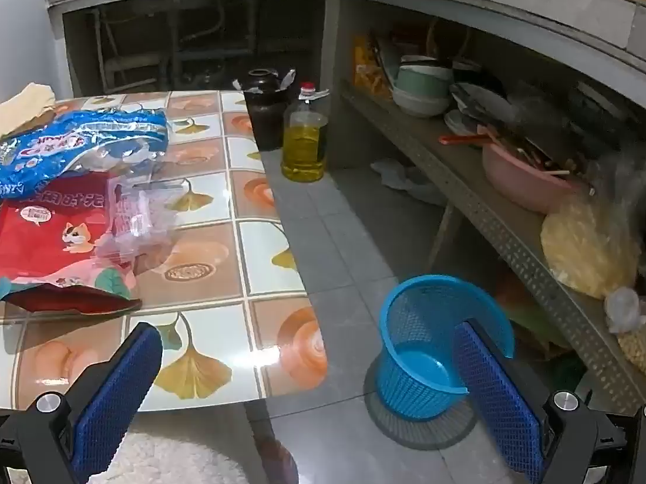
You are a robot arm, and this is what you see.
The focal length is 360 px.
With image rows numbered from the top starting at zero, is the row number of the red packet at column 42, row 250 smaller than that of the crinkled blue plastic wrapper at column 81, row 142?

no

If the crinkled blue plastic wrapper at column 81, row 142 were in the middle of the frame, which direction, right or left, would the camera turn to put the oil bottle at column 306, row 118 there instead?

right

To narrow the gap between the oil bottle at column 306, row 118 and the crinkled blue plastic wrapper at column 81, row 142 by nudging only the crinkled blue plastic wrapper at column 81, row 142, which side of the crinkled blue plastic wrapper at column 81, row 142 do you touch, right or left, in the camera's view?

left

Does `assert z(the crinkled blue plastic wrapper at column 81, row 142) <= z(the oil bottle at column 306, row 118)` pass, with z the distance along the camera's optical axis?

yes

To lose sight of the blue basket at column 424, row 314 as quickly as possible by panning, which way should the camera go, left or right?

left

